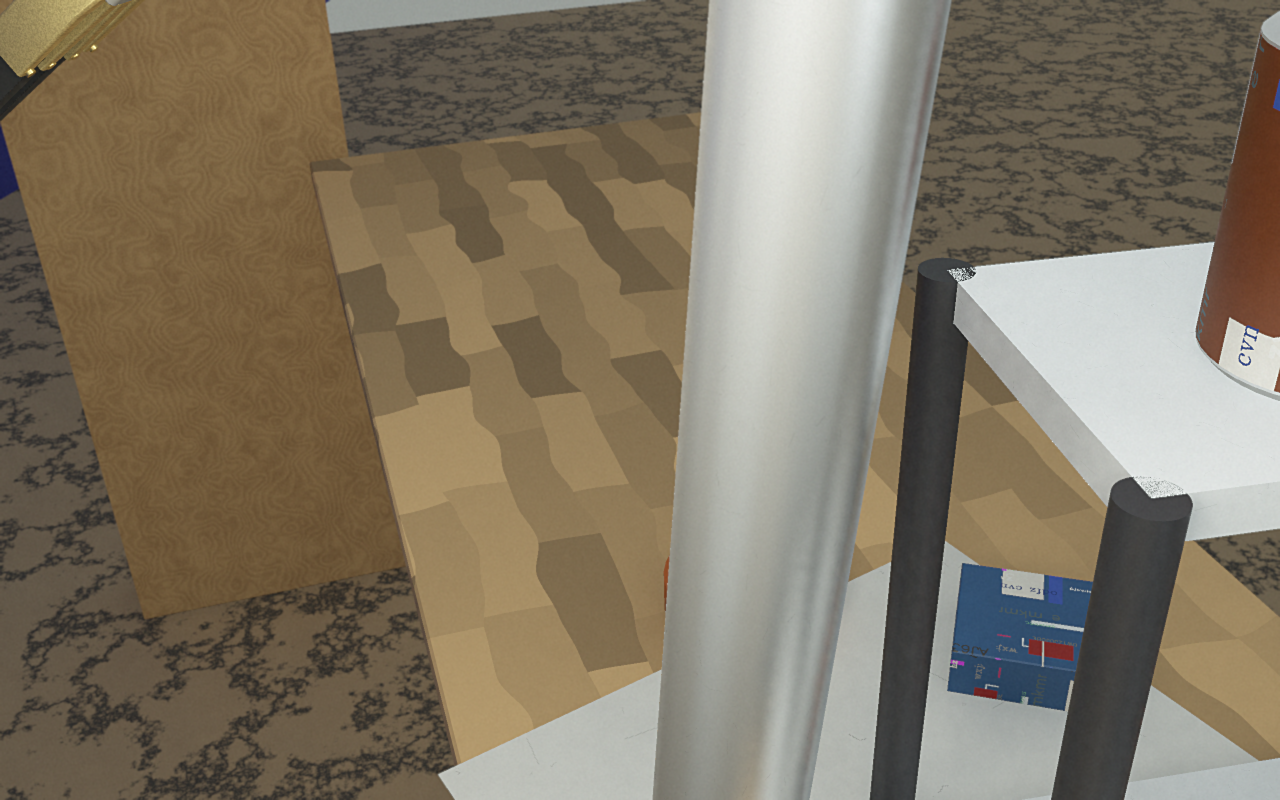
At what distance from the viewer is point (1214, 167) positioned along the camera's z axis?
10.698ft

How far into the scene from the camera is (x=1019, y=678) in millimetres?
730

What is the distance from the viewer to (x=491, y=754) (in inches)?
28.26

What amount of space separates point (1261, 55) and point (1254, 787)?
0.430 metres

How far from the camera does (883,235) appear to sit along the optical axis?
0.269 meters

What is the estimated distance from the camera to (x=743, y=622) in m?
0.325

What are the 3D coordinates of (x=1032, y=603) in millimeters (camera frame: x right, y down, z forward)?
(232, 120, 767)

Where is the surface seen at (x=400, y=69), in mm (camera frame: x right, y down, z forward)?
(-772, -1066, 4183)

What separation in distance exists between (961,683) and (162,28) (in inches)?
47.22

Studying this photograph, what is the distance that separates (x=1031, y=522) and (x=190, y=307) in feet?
3.810

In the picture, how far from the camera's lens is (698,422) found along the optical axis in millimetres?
302

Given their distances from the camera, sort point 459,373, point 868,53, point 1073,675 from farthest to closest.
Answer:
point 459,373, point 1073,675, point 868,53

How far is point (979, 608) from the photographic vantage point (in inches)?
30.08

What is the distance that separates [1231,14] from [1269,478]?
4.703m

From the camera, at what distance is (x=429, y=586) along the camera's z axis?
33.31 inches

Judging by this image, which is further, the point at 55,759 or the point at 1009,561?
the point at 55,759
